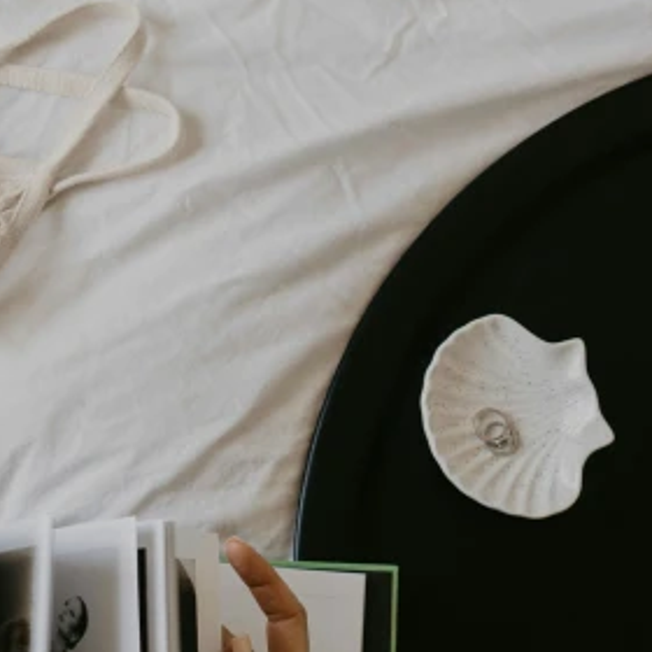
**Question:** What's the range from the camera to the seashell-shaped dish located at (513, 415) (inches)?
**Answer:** 41.7

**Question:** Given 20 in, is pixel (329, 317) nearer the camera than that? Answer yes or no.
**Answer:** No

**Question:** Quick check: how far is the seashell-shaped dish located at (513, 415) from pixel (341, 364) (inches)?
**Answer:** 4.1

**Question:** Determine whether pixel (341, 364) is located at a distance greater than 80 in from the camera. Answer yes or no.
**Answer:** No

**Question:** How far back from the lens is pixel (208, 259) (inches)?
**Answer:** 43.7

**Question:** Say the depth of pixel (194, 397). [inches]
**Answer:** 42.9

